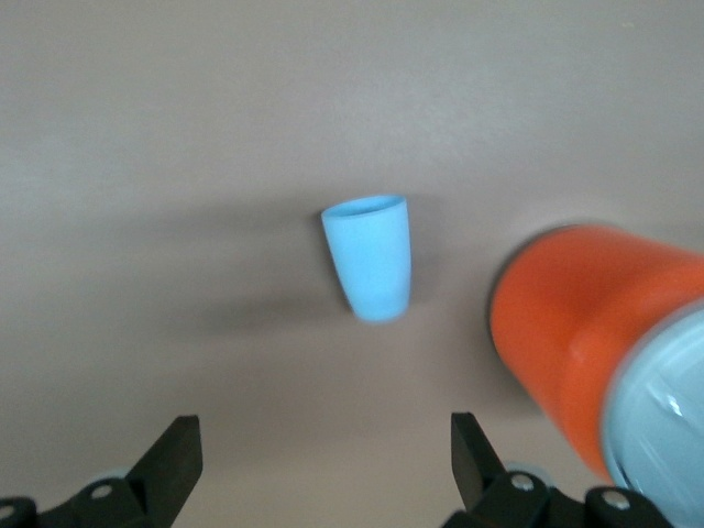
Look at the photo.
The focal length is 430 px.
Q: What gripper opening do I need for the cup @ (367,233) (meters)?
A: Somewhere near 0.07 meters.
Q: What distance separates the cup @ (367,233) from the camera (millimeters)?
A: Close to 364 millimeters.
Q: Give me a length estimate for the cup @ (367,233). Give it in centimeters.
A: 12 centimeters, roughly.
